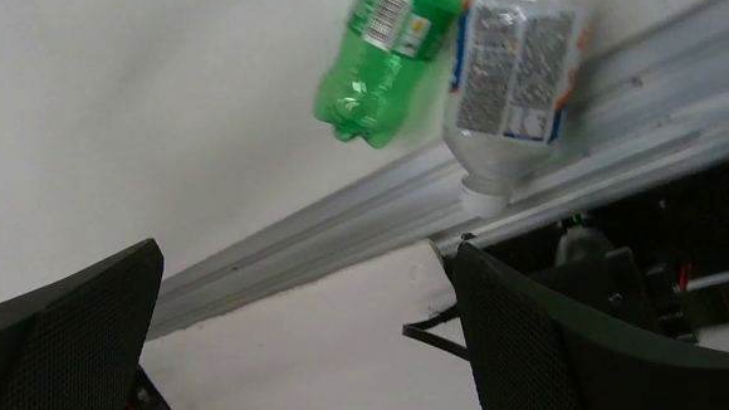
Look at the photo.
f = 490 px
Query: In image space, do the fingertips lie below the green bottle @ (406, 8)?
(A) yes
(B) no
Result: A
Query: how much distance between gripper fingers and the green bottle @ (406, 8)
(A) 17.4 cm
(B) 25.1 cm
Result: A
